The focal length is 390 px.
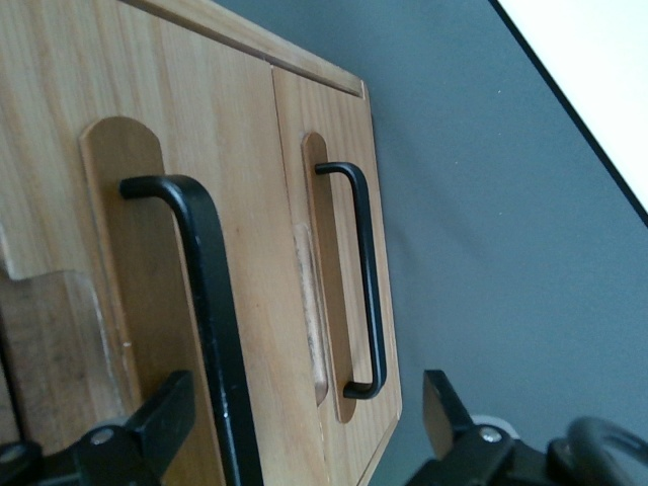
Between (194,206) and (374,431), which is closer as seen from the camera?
(194,206)

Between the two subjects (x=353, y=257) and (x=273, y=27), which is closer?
(x=353, y=257)

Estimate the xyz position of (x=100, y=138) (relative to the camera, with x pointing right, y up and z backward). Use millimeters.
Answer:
(-74, 34, -126)

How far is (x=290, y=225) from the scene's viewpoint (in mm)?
236

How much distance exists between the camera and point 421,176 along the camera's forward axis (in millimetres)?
367

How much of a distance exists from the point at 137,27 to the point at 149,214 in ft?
0.23

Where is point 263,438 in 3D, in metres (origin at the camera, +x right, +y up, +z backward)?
(-0.034, -0.101, -0.201)

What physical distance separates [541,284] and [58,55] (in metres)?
0.36

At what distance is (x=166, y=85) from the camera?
155 millimetres

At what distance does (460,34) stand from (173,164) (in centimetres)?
28.4

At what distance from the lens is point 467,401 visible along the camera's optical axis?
0.39m

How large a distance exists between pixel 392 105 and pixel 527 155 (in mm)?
127

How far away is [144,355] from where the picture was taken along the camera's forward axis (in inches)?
5.31

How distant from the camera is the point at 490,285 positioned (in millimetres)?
357

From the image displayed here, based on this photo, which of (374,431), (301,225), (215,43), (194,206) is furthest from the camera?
(374,431)

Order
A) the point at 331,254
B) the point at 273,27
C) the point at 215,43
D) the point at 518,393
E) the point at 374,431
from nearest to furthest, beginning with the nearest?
the point at 215,43, the point at 331,254, the point at 374,431, the point at 518,393, the point at 273,27

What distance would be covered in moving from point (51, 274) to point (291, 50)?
19.8 centimetres

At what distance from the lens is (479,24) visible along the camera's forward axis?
320 mm

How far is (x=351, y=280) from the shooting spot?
0.31 metres

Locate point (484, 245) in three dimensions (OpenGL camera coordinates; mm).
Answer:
(141, -2, -353)

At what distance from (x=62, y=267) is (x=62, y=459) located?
5.2cm

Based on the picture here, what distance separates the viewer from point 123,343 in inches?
5.12

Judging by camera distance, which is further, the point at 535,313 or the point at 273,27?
the point at 273,27
